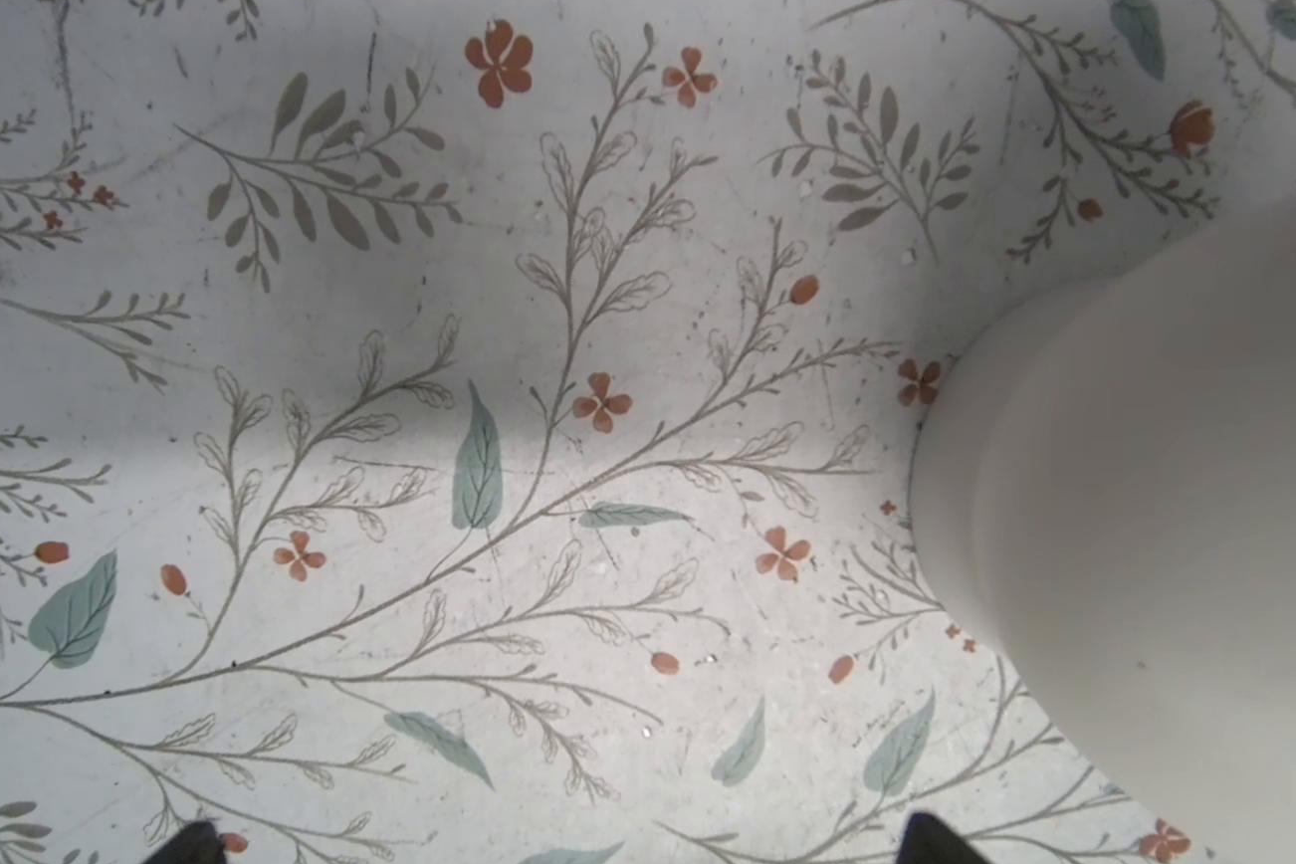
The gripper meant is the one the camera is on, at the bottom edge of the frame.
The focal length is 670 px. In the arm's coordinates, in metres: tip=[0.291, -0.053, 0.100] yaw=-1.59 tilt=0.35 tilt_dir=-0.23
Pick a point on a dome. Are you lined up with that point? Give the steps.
Dome: at (1250, 551)
Where the gripper would land: (525, 627)
Gap right in the picture ≈ 0.097 m
Gap up in the picture ≈ 0.040 m
Picture right, in the arm's axes = (cos(yaw), sin(yaw)) = (cos(-1.59), sin(-1.59)) = (-0.019, -1.000)
Picture up, in the arm's axes = (-sin(yaw), cos(yaw)) = (1.000, -0.019)
Move = gap right × picture right + gap up × picture up = 0.097 × (-0.019, -1.000) + 0.040 × (1.000, -0.019) = (0.038, -0.098) m
New position = tip + move = (0.291, -0.053) + (0.038, -0.098) = (0.329, -0.151) m
Distance to move = √(0.038² + (-0.098)²) = 0.105 m
Lined up (within 0.02 m)? 0.105 ≥ 0.02, so no
